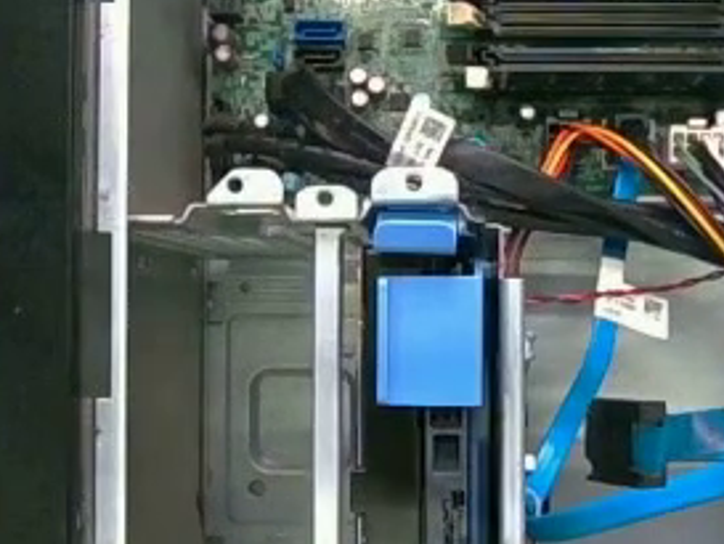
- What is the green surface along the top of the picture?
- It is a computer's circuit board.
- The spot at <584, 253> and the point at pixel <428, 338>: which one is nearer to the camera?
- Between the spot at <584, 253> and the point at pixel <428, 338>, the one more in the foreground is the point at pixel <428, 338>.
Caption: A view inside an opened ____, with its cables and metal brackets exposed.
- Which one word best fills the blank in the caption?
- Computer
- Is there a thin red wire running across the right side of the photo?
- Yes, there is.
